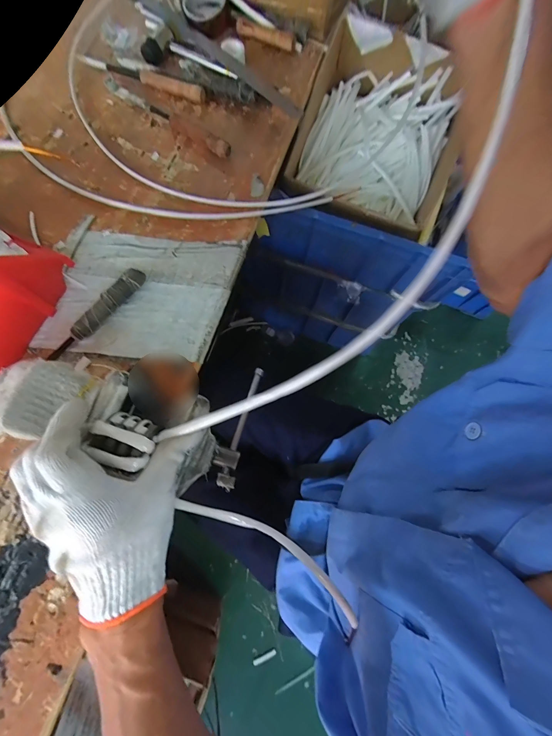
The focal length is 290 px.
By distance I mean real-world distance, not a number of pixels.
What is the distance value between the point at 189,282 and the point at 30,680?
0.526 meters

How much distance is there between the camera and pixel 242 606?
1054mm

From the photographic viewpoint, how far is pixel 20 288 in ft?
1.212

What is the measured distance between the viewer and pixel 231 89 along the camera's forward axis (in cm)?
57.6

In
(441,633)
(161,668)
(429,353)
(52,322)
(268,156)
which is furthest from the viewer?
(429,353)

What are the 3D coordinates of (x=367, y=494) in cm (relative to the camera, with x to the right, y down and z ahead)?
(11.9, 16.4, 38.3)

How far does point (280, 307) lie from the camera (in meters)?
1.157

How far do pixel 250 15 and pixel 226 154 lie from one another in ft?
1.282

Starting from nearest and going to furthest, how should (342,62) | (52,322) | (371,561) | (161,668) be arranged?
(161,668) < (371,561) < (52,322) < (342,62)

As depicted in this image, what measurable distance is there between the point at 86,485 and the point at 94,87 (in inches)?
30.16

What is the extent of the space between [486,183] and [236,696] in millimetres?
1466

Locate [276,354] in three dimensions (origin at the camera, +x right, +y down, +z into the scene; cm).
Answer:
(0.4, -6.1, 134.7)

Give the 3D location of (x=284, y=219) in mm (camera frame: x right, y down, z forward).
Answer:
(19, -347, 688)

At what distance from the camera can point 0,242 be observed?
1.273 feet

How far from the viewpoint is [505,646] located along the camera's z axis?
0.530 feet

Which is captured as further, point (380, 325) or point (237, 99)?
point (380, 325)

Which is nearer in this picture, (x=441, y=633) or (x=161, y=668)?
(x=441, y=633)

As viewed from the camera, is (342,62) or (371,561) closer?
(371,561)

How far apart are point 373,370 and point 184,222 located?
1.058 metres

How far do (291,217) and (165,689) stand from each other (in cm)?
74.6

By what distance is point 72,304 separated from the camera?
1.446 feet

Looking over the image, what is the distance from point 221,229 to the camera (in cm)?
49.5

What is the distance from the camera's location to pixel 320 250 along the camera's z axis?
746 mm
